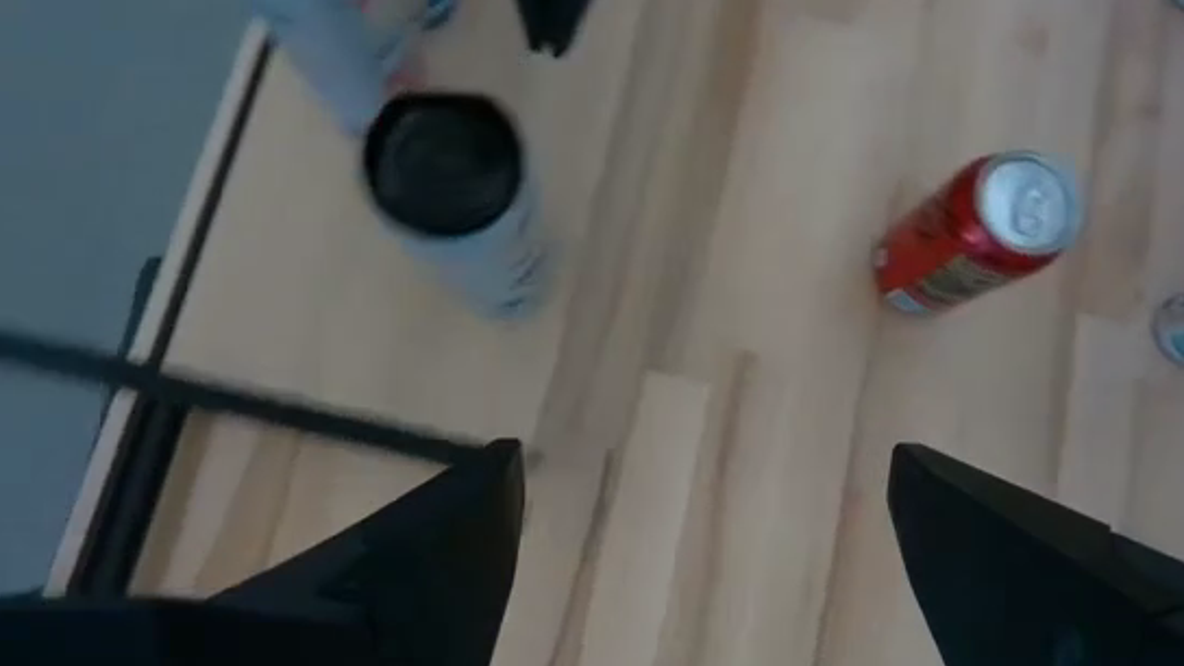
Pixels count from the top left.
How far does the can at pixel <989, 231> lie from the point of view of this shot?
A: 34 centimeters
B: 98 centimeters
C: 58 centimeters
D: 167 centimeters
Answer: A
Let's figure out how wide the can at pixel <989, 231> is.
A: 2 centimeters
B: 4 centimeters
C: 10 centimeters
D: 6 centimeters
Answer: D
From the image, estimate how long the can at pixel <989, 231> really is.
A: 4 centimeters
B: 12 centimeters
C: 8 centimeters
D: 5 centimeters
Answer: B
